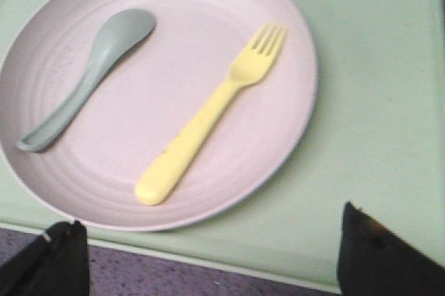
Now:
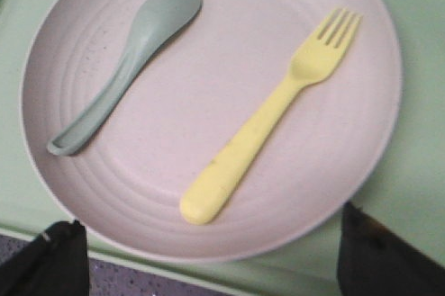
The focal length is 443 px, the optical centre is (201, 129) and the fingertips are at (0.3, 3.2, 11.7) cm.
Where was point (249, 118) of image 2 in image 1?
[195, 115]
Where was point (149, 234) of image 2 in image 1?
[107, 214]
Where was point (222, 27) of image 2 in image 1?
[173, 42]
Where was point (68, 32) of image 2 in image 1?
[37, 50]
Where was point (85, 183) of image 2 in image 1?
[51, 175]
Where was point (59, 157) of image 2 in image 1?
[27, 154]
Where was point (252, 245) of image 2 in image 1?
[194, 214]
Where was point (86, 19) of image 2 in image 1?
[54, 39]
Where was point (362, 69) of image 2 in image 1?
[288, 72]
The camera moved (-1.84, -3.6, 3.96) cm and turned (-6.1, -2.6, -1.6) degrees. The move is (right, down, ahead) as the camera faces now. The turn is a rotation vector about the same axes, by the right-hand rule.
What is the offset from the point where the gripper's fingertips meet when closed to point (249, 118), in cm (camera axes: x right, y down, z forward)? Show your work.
In image 1: (195, 115)
Lens distortion: small
With the camera's turn undone = (195, 115) rotated by (6.1, 2.6, 1.6) degrees = (216, 68)
Shift in y = 68 - 118 = -50 px
Pixels from centre = 68 - 129 = -61 px
Depth = (focal length · move down - pixels from centre · move ahead) / shift = (443 · (-3.6) - (-61) · 3.96) / (-50) = (-1594.8 - (-241.56)) / (-50) = -1353.24 / (-50) = 27.1 cm
Right of the camera = (x - centre x) · depth / focal length = (249 - 201) · 27.1 / 443 = 2.9 cm
Down from the camera = (y - centre y) · depth / focal length = (118 - 129) · 27.1 / 443 = -0.7 cm
Offset = (right, down, depth) - fingertips = (2.9, -0.7, 27.1) - (0.3, 3.2, 11.7) = (2.6, -3.9, 15.4) cm
Between the fingers? no
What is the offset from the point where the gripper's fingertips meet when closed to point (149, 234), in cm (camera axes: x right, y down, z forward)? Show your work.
In image 1: (107, 214)
Lens distortion: small
With the camera's turn undone = (107, 214) rotated by (6.1, 2.6, 1.6) degrees = (127, 163)
Shift in y = 163 - 234 = -71 px
Pixels from centre = 163 - 129 = 34 px
Depth = (focal length · move down - pixels from centre · move ahead) / shift = (443 · (-3.6) - 34 · 3.96) / (-71) = (-1594.8 - 134.64) / (-71) = -1729.44 / (-71) = 24.4 cm
Right of the camera = (x - centre x) · depth / focal length = (149 - 201) · 24.4 / 443 = -2.9 cm
Down from the camera = (y - centre y) · depth / focal length = (234 - 129) · 24.4 / 443 = 5.8 cm
Offset = (right, down, depth) - fingertips = (-2.9, 5.8, 24.4) - (0.3, 3.2, 11.7) = (-3.2, 2.6, 12.7) cm
Between the fingers? no
